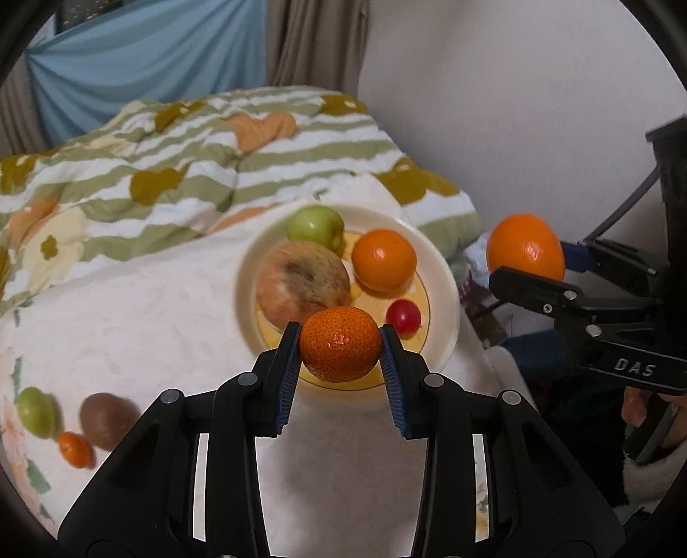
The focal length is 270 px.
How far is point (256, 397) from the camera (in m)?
0.07
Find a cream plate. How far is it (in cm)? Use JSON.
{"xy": [447, 275], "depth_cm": 23.7}
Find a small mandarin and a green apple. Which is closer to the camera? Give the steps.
Small mandarin: pixel (339, 344), depth ≈ 9.6 cm
Green apple: pixel (316, 223), depth ≈ 22.5 cm
Compare the depths: 9.6 < 22.5
Closer: small mandarin
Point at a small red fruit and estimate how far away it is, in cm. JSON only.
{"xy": [404, 317], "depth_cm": 21.1}
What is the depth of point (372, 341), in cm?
10.1
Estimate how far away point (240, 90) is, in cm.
91.5
